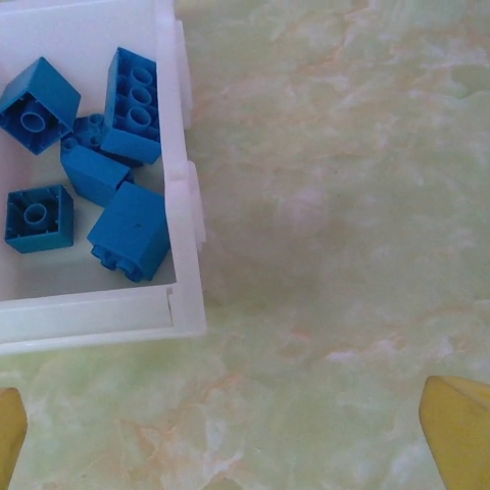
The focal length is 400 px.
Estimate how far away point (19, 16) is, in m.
0.214
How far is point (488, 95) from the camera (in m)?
0.264
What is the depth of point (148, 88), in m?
0.237
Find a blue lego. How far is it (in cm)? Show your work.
Position in the image: (37, 109)
Edges: (11, 135), (67, 81)
Size in pixels = √((67 - 11)² + (135 - 81)²) = 78 px
Physical size ≈ 4.7 cm
Distance from the camera = focal length × physical size / size in pixels = 400 × 4.7 / 78 = 24.1 cm
